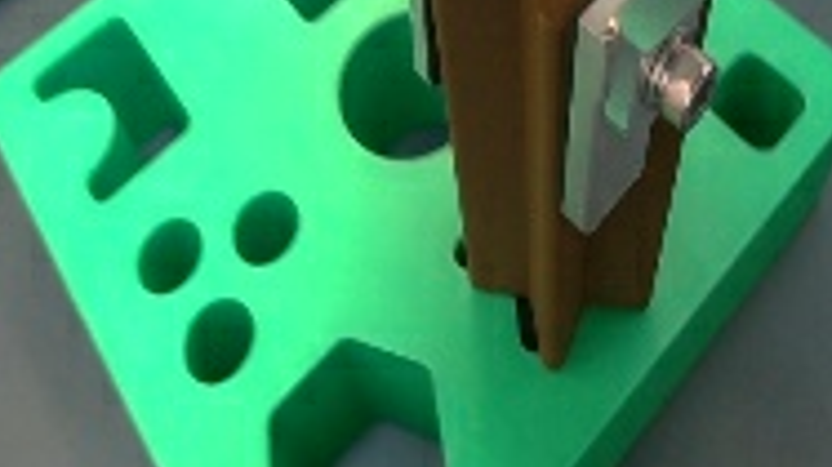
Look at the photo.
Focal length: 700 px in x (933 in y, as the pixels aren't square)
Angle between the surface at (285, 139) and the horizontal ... 1°
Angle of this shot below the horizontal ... 55°
